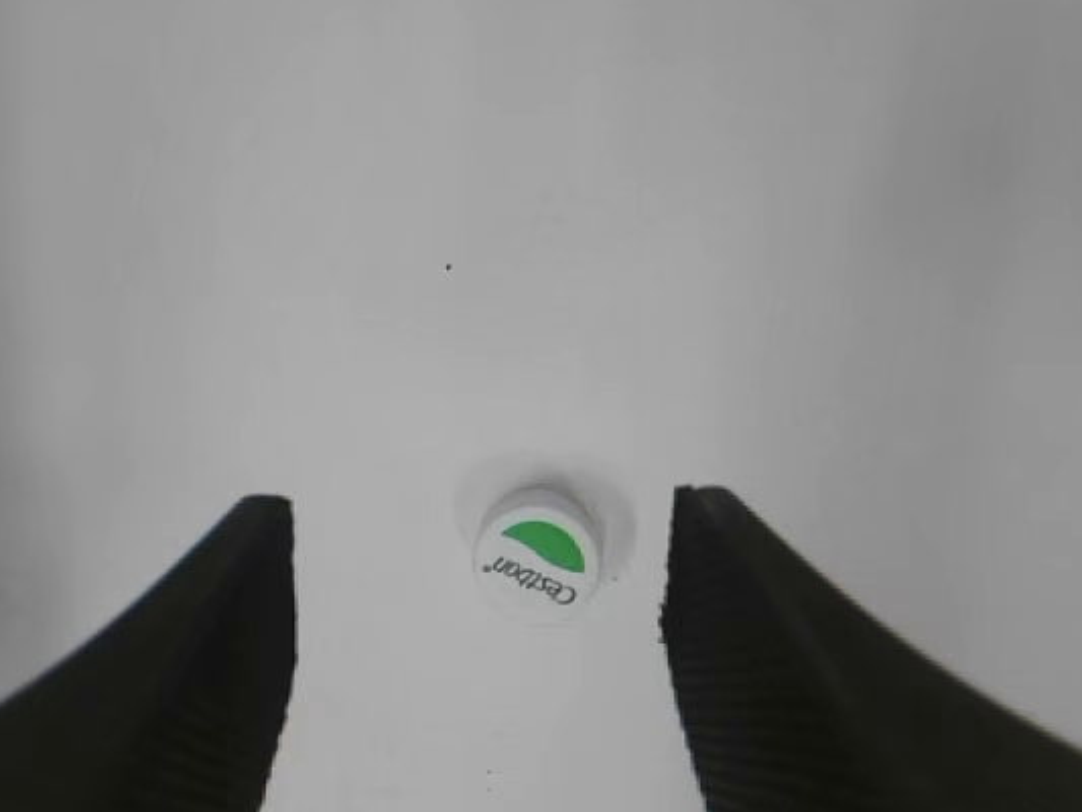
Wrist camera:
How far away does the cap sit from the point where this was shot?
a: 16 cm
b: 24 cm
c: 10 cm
b: 24 cm
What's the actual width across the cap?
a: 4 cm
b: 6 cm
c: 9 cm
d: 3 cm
d: 3 cm
